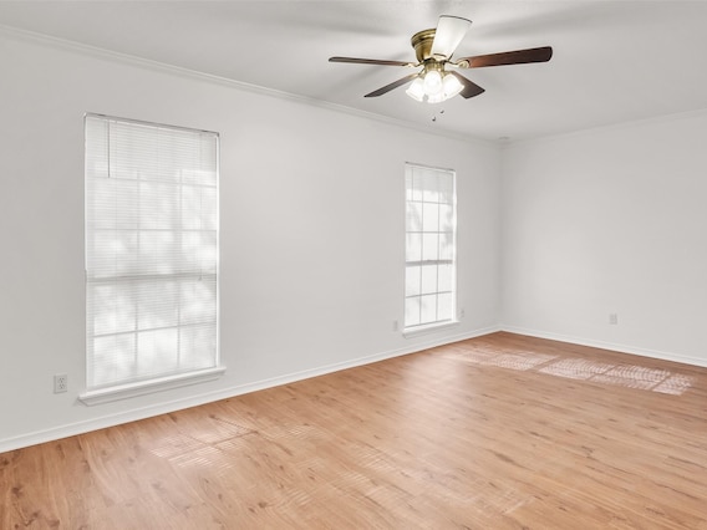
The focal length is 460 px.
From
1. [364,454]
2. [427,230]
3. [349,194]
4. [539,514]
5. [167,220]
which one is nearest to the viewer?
[539,514]

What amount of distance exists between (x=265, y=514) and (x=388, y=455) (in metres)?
0.87

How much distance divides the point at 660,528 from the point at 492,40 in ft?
9.24

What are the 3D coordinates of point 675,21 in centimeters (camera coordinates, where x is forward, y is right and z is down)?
(269, 190, -144)

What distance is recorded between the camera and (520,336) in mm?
6109

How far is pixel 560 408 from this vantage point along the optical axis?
3585 mm

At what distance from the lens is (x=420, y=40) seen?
2.81 metres

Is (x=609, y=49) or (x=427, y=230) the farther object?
(x=427, y=230)

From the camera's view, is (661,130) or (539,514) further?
(661,130)

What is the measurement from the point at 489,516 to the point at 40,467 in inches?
99.5

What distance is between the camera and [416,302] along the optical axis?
5.42 m

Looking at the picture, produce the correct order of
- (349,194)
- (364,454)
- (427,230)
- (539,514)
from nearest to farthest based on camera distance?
(539,514)
(364,454)
(349,194)
(427,230)

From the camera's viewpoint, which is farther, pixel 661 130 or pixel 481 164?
pixel 481 164

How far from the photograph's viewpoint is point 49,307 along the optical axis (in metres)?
3.03

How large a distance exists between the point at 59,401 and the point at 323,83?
3062mm

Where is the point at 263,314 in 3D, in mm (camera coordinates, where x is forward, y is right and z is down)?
(4032, -793, 433)

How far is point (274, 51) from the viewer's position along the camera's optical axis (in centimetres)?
318

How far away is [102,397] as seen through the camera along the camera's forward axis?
320 cm

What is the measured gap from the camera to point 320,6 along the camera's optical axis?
2548mm

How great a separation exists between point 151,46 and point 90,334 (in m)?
2.02

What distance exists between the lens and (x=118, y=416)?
328cm

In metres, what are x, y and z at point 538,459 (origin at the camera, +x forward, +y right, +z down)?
(2.75, 1.11, 1.17)

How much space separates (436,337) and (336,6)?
13.1 feet
